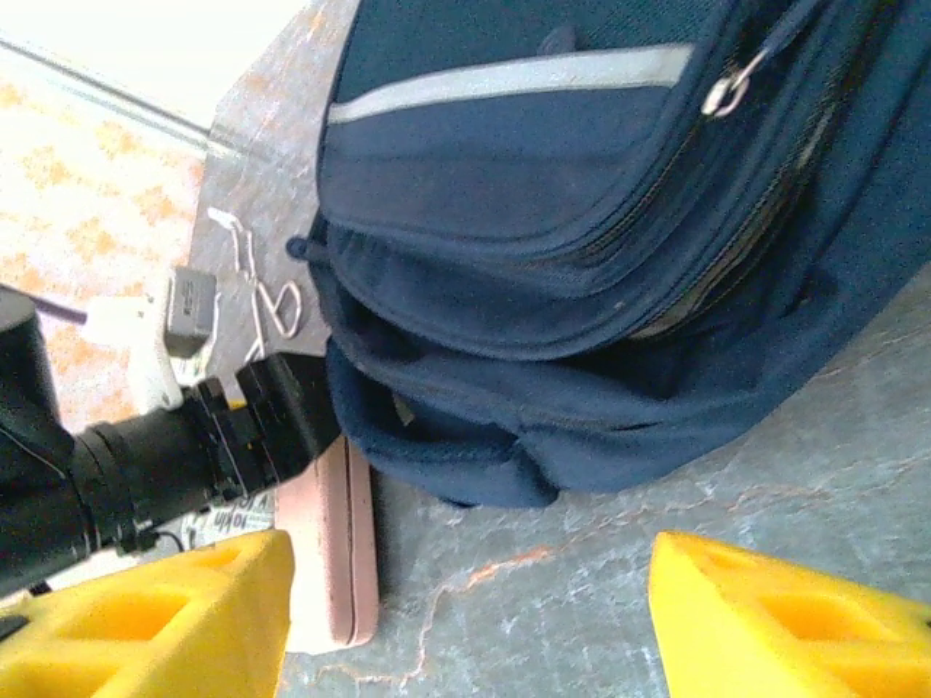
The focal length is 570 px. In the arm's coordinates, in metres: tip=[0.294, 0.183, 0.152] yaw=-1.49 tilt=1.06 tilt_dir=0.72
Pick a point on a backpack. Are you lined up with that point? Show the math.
Backpack: at (608, 221)
Spot straight below the gripper: (780, 544)
Offset right in the image ≈ 0.007 m, after correcting for the viewing angle (in raw pixels, the point is left of the landing spot)
Offset up in the image ≈ 0.075 m
Image right, in the arm's axes = (cos(yaw), sin(yaw)) = (cos(-1.49), sin(-1.49)) = (0.081, -0.997)
Image up, in the arm's axes = (-sin(yaw), cos(yaw)) = (0.997, 0.081)
Move = offset right × image right + offset up × image up = 0.007 × (0.081, -0.997) + 0.075 × (0.997, 0.081) = (0.075, -0.001) m
Target = tip + move = (0.294, 0.183) + (0.075, -0.001) = (0.369, 0.182) m
Distance to move = √(0.075² + (-0.001)²) = 0.075 m
Lined up (within 0.02 m)? 0.075 ≥ 0.02, so no
